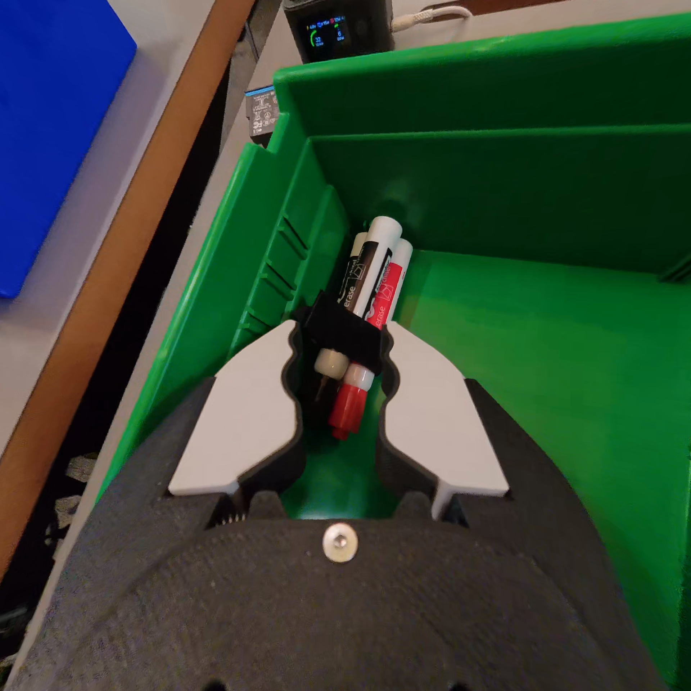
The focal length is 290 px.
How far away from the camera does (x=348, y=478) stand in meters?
0.17

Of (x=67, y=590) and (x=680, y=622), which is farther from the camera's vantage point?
(x=680, y=622)

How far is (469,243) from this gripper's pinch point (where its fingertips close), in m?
0.09

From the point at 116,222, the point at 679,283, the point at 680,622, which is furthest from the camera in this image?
the point at 116,222

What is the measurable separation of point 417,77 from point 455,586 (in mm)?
142

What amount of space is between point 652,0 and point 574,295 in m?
0.21

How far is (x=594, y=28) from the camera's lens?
81 mm

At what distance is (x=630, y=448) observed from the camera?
135 millimetres

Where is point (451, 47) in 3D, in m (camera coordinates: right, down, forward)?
(0.034, -0.096, 0.094)

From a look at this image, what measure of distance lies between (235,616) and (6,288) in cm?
31.2

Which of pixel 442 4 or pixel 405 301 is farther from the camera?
pixel 442 4

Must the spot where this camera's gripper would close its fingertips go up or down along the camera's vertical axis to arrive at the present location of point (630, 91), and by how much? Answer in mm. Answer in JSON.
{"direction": "up", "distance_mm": 68}

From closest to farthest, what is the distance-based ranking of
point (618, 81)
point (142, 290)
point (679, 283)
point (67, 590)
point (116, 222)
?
point (67, 590) → point (618, 81) → point (679, 283) → point (116, 222) → point (142, 290)

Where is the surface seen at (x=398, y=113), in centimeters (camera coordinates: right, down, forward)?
(2.1, -9.1, 11.4)

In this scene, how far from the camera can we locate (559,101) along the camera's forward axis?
9.7 cm

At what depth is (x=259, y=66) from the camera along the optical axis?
285 mm

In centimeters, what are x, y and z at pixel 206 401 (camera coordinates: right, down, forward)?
(-4.0, 1.6, 8.4)

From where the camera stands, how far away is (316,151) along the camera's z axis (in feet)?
0.46

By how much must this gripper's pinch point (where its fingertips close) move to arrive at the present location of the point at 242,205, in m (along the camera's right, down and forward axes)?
(-0.038, -0.044, -0.034)

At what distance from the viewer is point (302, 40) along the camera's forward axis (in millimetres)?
232

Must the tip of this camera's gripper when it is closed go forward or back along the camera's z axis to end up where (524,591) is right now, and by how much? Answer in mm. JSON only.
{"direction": "back", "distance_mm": 100}

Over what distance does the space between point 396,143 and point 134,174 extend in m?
0.22

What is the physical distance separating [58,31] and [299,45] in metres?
0.18

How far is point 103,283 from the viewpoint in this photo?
0.22 meters

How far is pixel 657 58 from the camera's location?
8.1 cm

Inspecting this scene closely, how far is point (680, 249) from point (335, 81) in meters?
0.17

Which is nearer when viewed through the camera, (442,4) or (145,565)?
(145,565)
